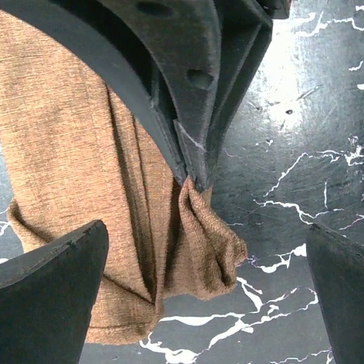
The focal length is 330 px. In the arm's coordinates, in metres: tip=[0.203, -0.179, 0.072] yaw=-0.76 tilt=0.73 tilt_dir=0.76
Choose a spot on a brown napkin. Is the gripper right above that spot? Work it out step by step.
Brown napkin: pixel (68, 154)
Going straight down, the gripper lands at: (205, 224)
Error right in the picture ≈ -0.076 m
Error up in the picture ≈ 0.031 m
Picture right, in the arm's axes = (cos(yaw), sin(yaw)) = (cos(-0.76), sin(-0.76)) = (0.725, -0.689)
Picture up, in the arm's axes = (-sin(yaw), cos(yaw)) = (0.689, 0.725)
Move = error right * picture right + error up * picture up = -0.076 * (0.725, -0.689) + 0.031 * (0.689, 0.725) = (-0.034, 0.075) m
Target = tip + move = (0.203, -0.179) + (-0.034, 0.075) = (0.169, -0.104) m
Distance to move = sqrt((-0.034)^2 + 0.075^2) = 0.082 m
Lined up (within 0.02 m)? 0.082 >= 0.02, so no
